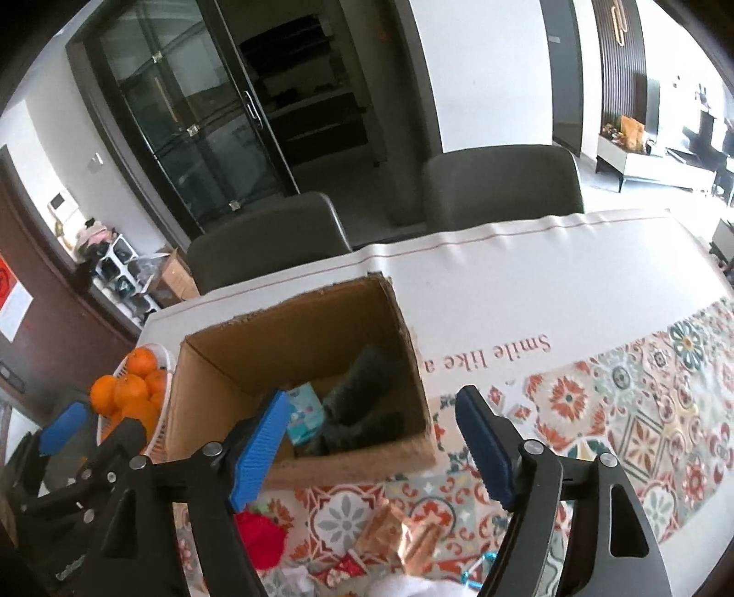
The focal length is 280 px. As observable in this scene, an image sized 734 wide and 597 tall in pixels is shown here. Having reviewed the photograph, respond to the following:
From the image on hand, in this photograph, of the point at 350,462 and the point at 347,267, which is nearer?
the point at 350,462

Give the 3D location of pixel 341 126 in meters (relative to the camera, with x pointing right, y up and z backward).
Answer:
(-0.314, 2.004, -2.487)

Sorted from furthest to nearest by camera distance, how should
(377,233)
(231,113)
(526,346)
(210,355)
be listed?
1. (377,233)
2. (231,113)
3. (526,346)
4. (210,355)

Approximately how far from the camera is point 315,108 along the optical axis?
7.583ft

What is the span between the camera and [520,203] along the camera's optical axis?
48.3 cm

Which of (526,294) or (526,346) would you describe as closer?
(526,346)

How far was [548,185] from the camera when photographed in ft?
1.508

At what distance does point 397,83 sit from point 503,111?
508mm

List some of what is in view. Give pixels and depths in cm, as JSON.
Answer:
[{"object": "crinkled copper-coloured wrapper", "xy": [408, 533], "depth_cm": 20.8}]

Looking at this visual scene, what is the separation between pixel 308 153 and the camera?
2.694m

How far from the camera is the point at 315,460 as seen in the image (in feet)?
0.519

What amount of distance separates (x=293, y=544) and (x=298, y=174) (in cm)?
312.5

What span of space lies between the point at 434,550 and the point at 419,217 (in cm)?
169.6

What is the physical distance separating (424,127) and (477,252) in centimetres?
94.5

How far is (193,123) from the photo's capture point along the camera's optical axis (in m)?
0.936

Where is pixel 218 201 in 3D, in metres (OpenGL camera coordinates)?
(-0.853, 0.639, -1.322)

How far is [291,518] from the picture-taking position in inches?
10.36

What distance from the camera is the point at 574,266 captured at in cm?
37.4
